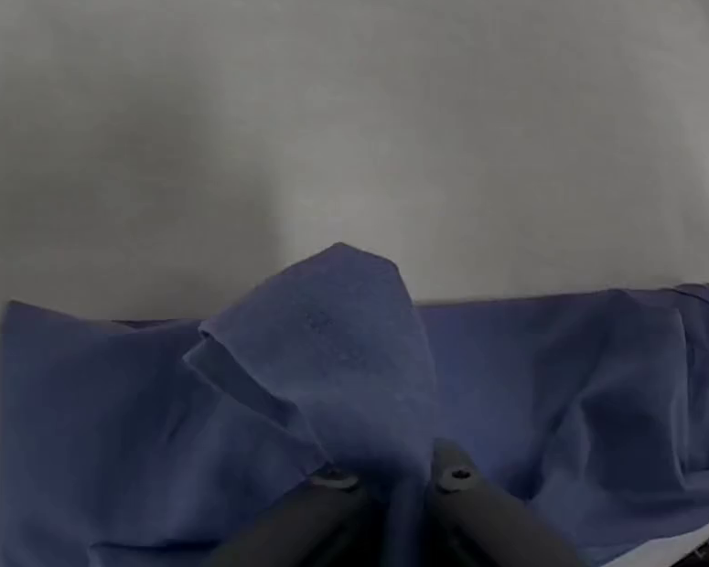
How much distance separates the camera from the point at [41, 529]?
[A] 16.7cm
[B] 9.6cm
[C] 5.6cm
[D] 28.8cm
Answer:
[A] 16.7cm
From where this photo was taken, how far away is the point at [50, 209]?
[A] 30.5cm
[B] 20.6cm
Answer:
[B] 20.6cm
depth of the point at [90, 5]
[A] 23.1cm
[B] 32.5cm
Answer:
[A] 23.1cm
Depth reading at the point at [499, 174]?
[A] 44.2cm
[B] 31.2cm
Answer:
[B] 31.2cm
